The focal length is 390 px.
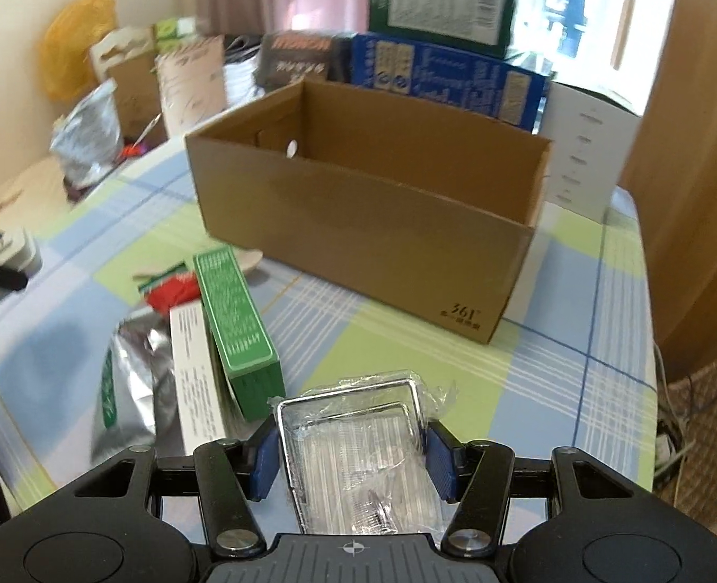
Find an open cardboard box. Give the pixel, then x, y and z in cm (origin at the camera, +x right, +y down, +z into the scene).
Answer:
(369, 228), at (0.9, -4.9, 30.6)

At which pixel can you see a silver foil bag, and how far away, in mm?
(131, 387), 229 mm

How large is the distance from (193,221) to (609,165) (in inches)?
20.60

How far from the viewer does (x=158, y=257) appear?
39.0 cm

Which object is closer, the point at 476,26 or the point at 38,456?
the point at 38,456

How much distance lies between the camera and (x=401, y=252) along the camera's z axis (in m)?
0.307

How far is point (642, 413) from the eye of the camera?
0.276 meters

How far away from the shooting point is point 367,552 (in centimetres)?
5.1

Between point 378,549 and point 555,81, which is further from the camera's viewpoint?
point 555,81

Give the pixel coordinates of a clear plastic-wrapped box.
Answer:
[354,434]

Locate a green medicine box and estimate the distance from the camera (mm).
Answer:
(237, 324), 213 mm

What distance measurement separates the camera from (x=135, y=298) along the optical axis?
13.60 inches

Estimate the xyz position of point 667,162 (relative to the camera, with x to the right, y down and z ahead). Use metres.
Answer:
(0.514, -0.230, 0.486)

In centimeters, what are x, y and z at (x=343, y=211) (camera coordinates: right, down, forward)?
(-1.2, -6.3, 30.7)

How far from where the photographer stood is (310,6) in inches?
47.42

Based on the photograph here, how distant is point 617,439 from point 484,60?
0.440 m

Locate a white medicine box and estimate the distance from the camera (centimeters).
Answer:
[194,365], 21.7 centimeters

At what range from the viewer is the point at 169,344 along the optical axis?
0.906ft

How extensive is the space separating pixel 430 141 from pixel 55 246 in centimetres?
49.0

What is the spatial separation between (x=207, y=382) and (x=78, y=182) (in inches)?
43.14

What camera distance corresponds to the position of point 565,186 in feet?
1.558

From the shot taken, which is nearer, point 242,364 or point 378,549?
point 378,549
